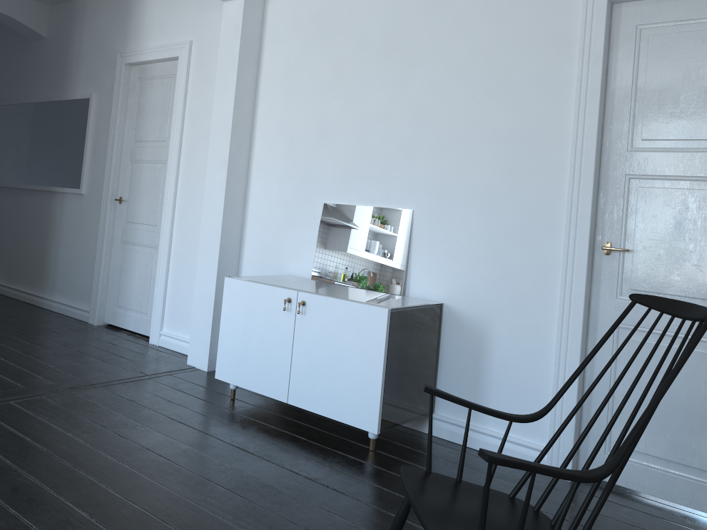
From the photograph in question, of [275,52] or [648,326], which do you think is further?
[275,52]

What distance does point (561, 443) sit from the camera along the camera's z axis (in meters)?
3.17

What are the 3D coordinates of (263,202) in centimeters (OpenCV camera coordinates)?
(-64, -45, 444)

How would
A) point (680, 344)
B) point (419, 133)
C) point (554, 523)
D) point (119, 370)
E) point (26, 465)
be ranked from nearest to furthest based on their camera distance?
point (680, 344)
point (554, 523)
point (26, 465)
point (419, 133)
point (119, 370)

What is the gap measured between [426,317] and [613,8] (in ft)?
24.4

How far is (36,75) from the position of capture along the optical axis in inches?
256

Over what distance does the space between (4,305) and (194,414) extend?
3.62 meters

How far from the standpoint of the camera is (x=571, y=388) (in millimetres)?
3130

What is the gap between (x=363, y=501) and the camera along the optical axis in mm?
2720

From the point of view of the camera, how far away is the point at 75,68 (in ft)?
19.7

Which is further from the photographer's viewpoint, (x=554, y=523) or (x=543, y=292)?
(x=543, y=292)

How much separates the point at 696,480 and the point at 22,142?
665cm

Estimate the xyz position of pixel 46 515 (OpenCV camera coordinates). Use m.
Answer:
(-1.10, 0.89, 2.36)

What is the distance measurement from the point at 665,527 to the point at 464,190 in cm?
179

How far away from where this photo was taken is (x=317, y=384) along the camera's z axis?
3407 millimetres

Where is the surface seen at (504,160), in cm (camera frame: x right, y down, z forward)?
(81, -56, 334)

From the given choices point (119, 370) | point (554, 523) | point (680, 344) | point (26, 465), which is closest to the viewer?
point (680, 344)

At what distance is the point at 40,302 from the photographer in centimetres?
626

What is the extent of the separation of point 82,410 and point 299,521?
5.23 feet

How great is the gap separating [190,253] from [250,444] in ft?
6.86

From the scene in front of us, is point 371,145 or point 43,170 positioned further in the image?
point 43,170

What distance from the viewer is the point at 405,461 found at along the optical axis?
319 centimetres

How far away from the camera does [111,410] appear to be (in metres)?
3.52
